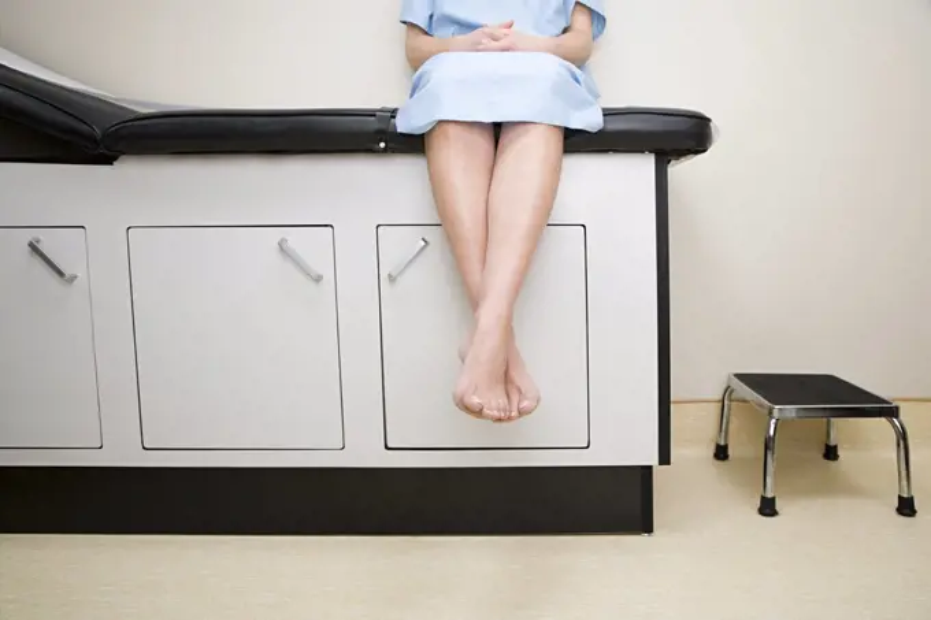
> What's the step stool's width, in m? Round it. Tell me briefly.
Best guess: 0.4 m.
> please estimate depth for the step stool
[m] Round it. Tell me briefly.
Around 2.2 m.
> Find the true width of the white cabinet at (236,338). [m] Round it. Tell me briefly.
Just about 0.4 m.
> Longest side of the stool top step — how long, in m? Round it. Tell me briefly.
It measures roughly 0.3 m.
> Okay, the stool top step versus the black padded cushion at (382,133): which one's closer to the camera? Tell me briefly.
Should be the black padded cushion.
